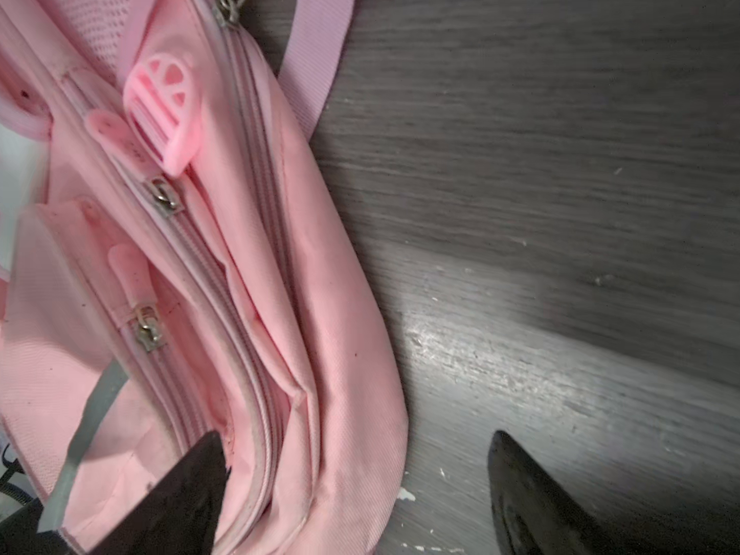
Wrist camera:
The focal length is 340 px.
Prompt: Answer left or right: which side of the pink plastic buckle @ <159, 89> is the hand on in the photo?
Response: right

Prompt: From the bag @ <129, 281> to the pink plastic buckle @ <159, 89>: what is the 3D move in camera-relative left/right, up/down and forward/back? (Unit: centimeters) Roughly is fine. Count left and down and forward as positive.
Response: -2, -6, -2

